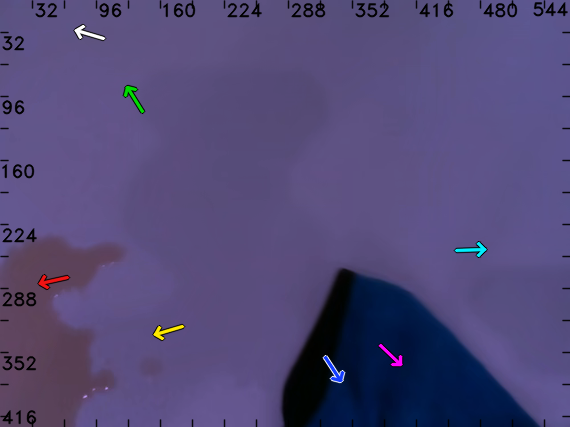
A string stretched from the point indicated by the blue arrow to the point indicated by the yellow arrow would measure nine centimetres.
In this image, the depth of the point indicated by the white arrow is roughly thirty-four centimetres.
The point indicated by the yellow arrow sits twenty-seven centimetres from the camera.
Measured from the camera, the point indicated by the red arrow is twenty-eight centimetres away.
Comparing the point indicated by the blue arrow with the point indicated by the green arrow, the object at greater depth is the point indicated by the green arrow.
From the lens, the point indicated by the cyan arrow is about twenty-eight centimetres away.
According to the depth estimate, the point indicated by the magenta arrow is twenty-five centimetres from the camera.
